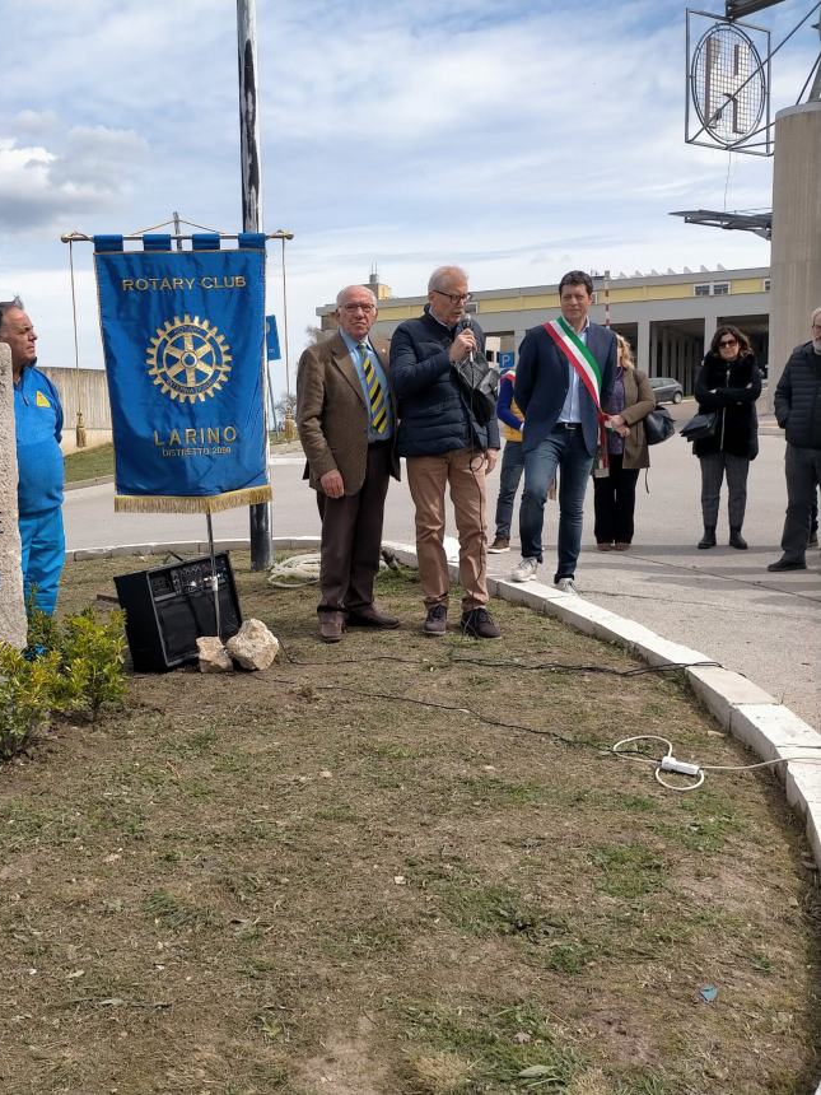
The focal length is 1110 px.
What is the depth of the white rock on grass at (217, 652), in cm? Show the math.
Opposite edges: (197, 659), (231, 659)
Actual span ≈ 17.3 cm
Span in the image = 231 - 197 = 34 px
Distance = focal length · actual span / span in the image = 1110 · 17.3 / 34 = 564.8 cm
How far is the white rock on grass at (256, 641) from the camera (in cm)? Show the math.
Opposite edges: (270, 630), (238, 666)
Actual span ≈ 24.7 cm
Span in the image = √((270 - 238)² + (666 - 630)²) = 48 px
Distance = focal length · actual span / span in the image = 1110 · 24.7 / 48 = 571.2 cm
